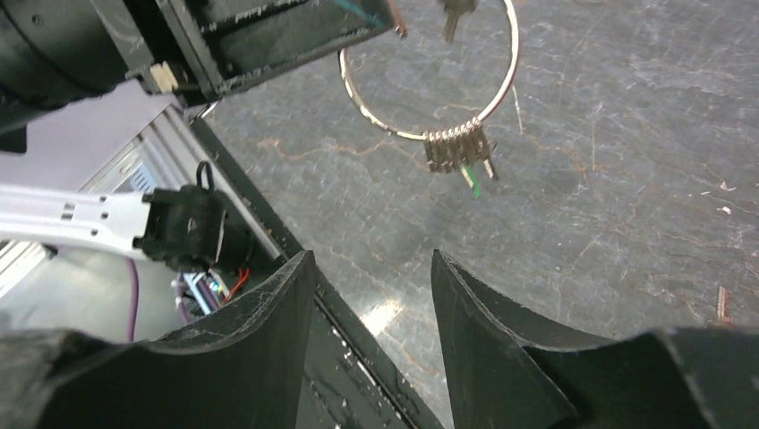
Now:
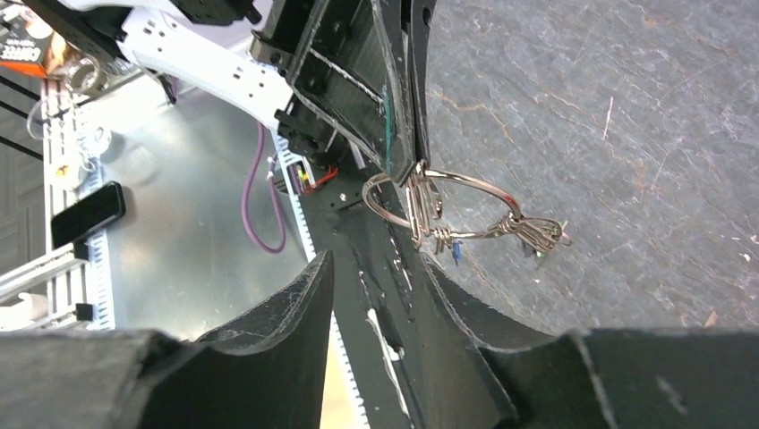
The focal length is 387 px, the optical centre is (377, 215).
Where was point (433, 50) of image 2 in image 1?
[313, 102]
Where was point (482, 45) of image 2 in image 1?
[362, 79]
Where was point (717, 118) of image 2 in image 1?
[627, 71]
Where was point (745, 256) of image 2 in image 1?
[724, 210]
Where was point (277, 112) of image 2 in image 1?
[136, 241]
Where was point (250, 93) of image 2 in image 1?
[92, 230]
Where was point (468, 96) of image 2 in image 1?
[365, 137]
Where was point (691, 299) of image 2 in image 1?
[690, 281]
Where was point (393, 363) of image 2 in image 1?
out of view
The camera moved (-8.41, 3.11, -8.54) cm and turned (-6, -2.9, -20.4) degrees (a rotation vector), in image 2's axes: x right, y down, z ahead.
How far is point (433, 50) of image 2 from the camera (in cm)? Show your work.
In image 1: (313, 102)
Lens distortion: small
With the camera's turn undone = (313, 102) rotated by (6, 2.9, 20.4) degrees = (383, 45)
Shift in x = 383 - 433 = -50 px
Pixels from centre = 383 - 377 = 6 px
Depth = (focal length × move right - pixels from centre × move ahead) / shift = (387 × (-8.41) - 6 × (-8.54)) / (-50) = (-3254.67 - (-51.24)) / (-50) = -3203.43 / (-50) = 64.1 cm
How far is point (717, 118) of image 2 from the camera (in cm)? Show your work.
In image 1: (627, 71)
Lens distortion: small
With the camera's turn undone = (627, 71) rotated by (6, 2.9, 20.4) degrees = (710, 126)
Shift in y = 126 - 118 = 8 px, too small to triangulate
Depth by eye ≈ 49.9 cm
